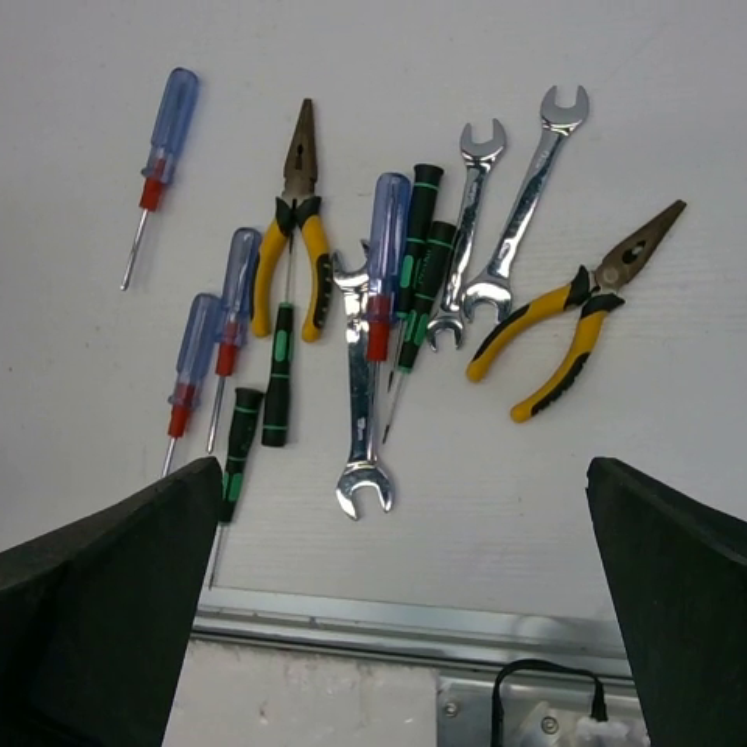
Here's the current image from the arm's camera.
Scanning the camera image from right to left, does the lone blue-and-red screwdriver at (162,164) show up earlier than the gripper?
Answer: No.
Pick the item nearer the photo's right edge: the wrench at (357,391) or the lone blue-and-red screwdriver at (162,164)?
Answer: The wrench.
